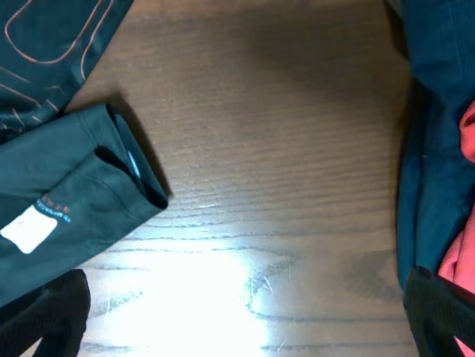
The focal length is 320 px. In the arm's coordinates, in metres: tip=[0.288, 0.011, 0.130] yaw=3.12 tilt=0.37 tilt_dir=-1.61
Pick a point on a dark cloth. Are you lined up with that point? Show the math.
Dark cloth: pixel (458, 31)
Going straight down, the gripper lands at: (243, 213)
Offset right in the picture ~ 0.121 m
Offset up in the picture ~ 0.112 m
Picture right, in the arm's axes = (cos(yaw), sin(yaw)) = (cos(3.12), sin(3.12)) = (-1.000, 0.022)
Picture up, in the arm's axes = (-sin(yaw), cos(yaw)) = (-0.022, -1.000)
Move = offset right * picture right + offset up * picture up = 0.121 * (-1.000, 0.022) + 0.112 * (-0.022, -1.000) = (-0.123, -0.109) m
Target = tip + move = (0.288, 0.011) + (-0.123, -0.109) = (0.165, -0.098) m
Length of the move = sqrt((-0.123)**2 + (-0.109)**2) = 0.164 m
Lined up (within 0.02 m)? 0.164 >= 0.02, so no
